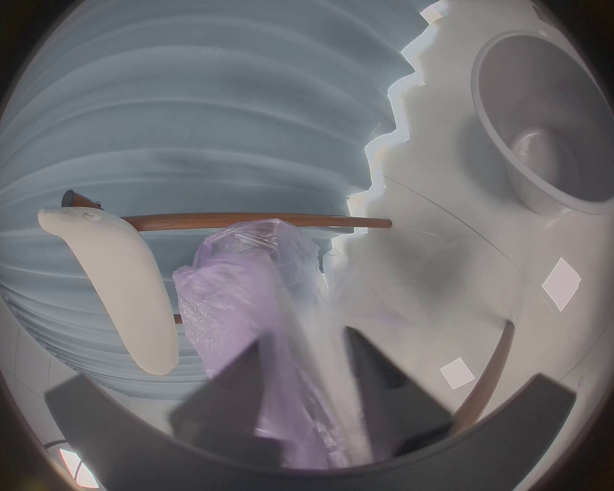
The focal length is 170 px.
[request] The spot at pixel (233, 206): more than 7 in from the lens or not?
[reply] Yes.
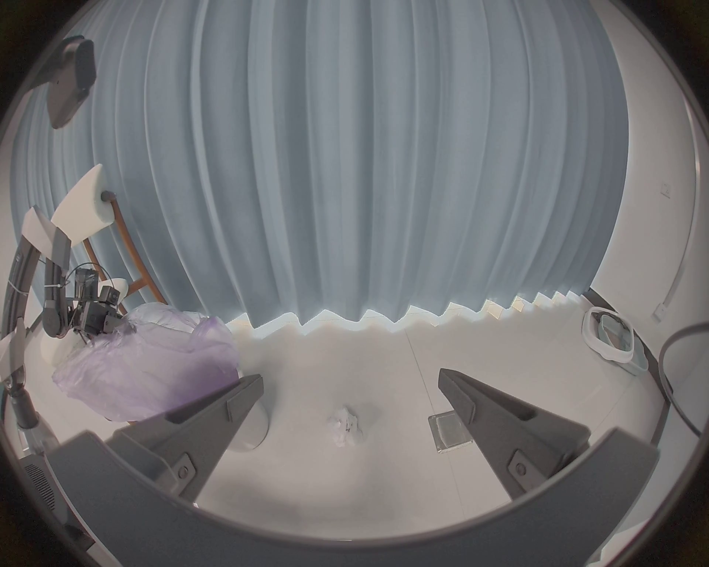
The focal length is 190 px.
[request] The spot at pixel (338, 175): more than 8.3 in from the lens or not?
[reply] Yes.
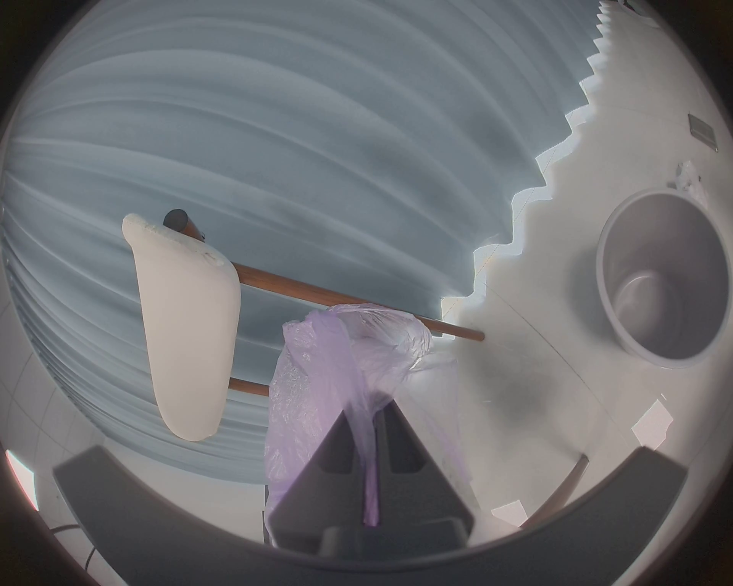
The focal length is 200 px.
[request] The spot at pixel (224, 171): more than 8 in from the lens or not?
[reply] Yes.
